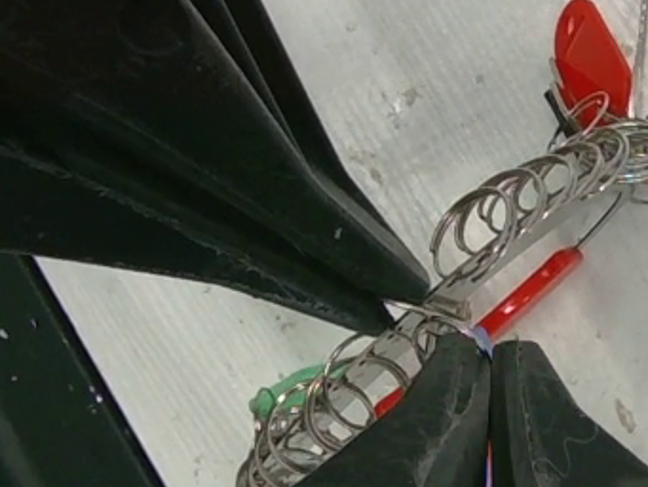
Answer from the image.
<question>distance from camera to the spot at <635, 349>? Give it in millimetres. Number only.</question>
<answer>242</answer>
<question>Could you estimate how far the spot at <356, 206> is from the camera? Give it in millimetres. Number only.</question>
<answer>151</answer>
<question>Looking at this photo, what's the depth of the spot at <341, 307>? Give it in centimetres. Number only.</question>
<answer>15.1</answer>
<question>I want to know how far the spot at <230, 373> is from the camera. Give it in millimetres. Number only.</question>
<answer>301</answer>
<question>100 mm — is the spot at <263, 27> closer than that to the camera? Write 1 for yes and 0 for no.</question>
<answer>0</answer>
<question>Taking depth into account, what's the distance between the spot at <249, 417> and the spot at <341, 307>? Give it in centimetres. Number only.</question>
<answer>15.8</answer>
